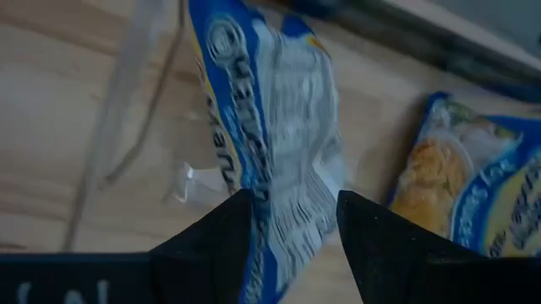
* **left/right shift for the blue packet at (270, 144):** Left 11 millimetres
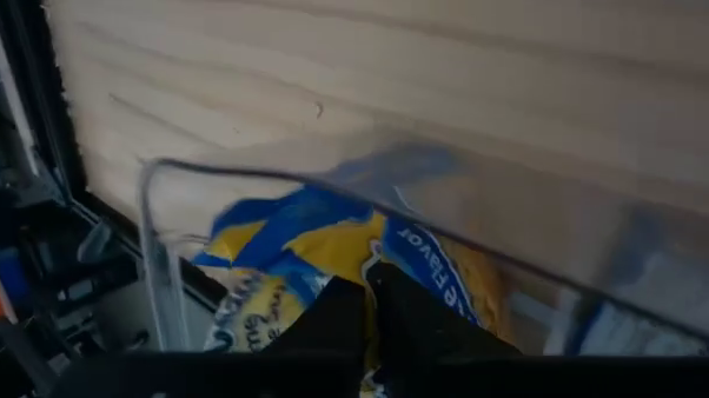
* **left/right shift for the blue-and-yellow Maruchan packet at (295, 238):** Left 23 millimetres
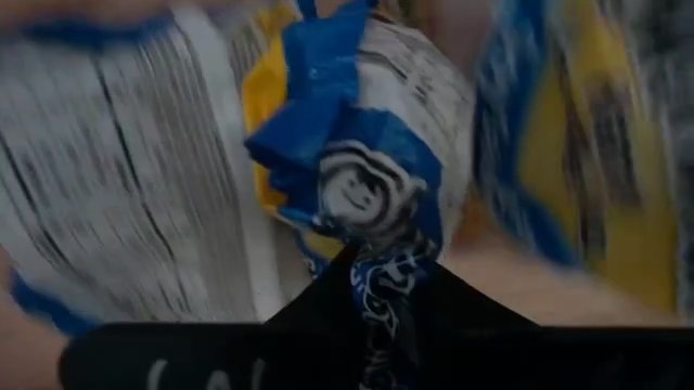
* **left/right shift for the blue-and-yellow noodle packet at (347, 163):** Left 11 millimetres
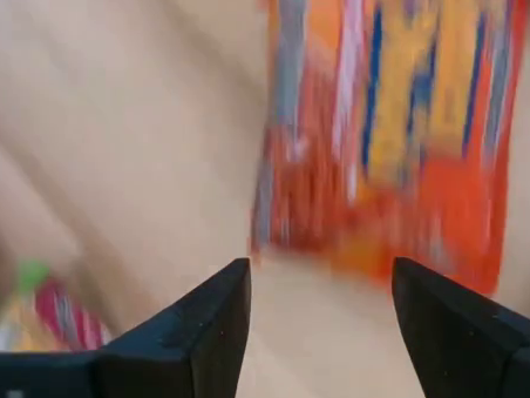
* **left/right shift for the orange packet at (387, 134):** Right 29 millimetres
